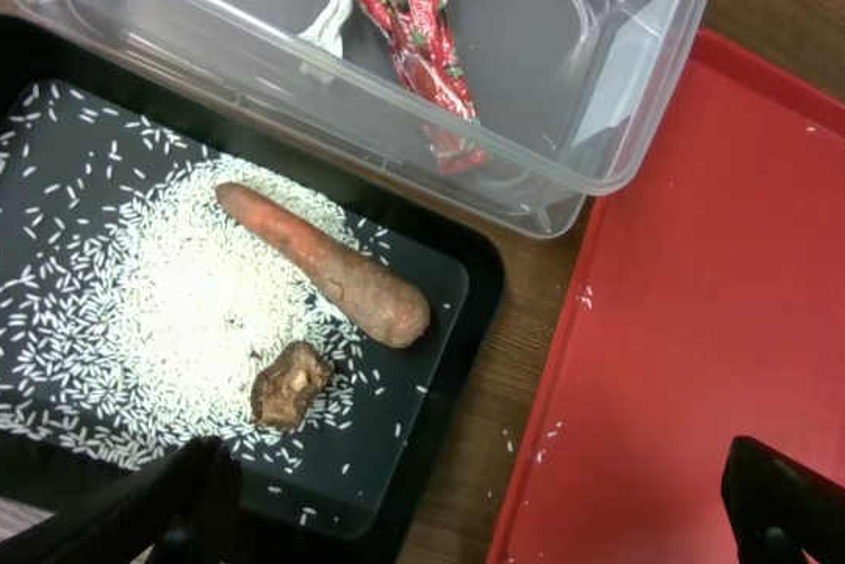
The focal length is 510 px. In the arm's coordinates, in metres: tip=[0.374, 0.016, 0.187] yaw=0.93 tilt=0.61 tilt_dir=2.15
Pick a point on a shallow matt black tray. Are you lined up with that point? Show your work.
Shallow matt black tray: at (36, 475)
Going straight down, the gripper lands at: (396, 379)
Error right in the picture ~ -0.169 m
Error up in the picture ~ -0.043 m
Picture right, in the arm's axes = (cos(yaw), sin(yaw)) = (cos(0.93), sin(0.93)) = (0.598, 0.802)
Picture up, in the arm's axes = (-sin(yaw), cos(yaw)) = (-0.802, 0.598)
Move = error right * picture right + error up * picture up = -0.169 * (0.598, 0.802) + (-0.043) * (-0.802, 0.598) = (-0.067, -0.161) m
New position = tip + move = (0.374, 0.016) + (-0.067, -0.161) = (0.307, -0.145) m
Length of the move = sqrt((-0.067)**2 + (-0.161)**2) = 0.174 m
Lined up (within 0.02 m)? 0.174 >= 0.02, so no
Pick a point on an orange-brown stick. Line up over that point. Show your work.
Orange-brown stick: at (377, 298)
Going straight down, the gripper lands at: (396, 379)
Error right in the picture ~ -0.012 m
Error up in the picture ~ 0.043 m
Picture right, in the arm's axes = (cos(yaw), sin(yaw)) = (cos(0.93), sin(0.93)) = (0.598, 0.802)
Picture up, in the arm's axes = (-sin(yaw), cos(yaw)) = (-0.802, 0.598)
Move = error right * picture right + error up * picture up = -0.012 * (0.598, 0.802) + 0.043 * (-0.802, 0.598) = (-0.042, 0.016) m
New position = tip + move = (0.374, 0.016) + (-0.042, 0.016) = (0.332, 0.032) m
Length of the move = sqrt((-0.042)**2 + 0.016**2) = 0.045 m
Lined up already (within 0.02 m)? 0.045 >= 0.02, so no
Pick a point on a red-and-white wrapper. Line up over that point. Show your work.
Red-and-white wrapper: at (429, 38)
Going straight down, the gripper lands at: (396, 379)
Error right in the picture ~ 0.012 m
Error up in the picture ~ 0.195 m
Picture right, in the arm's axes = (cos(yaw), sin(yaw)) = (cos(0.93), sin(0.93)) = (0.598, 0.802)
Picture up, in the arm's axes = (-sin(yaw), cos(yaw)) = (-0.802, 0.598)
Move = error right * picture right + error up * picture up = 0.012 * (0.598, 0.802) + 0.195 * (-0.802, 0.598) = (-0.149, 0.126) m
New position = tip + move = (0.374, 0.016) + (-0.149, 0.126) = (0.225, 0.142) m
Length of the move = sqrt((-0.149)**2 + 0.126**2) = 0.195 m
Lined up already (within 0.02 m)? 0.195 >= 0.02, so no
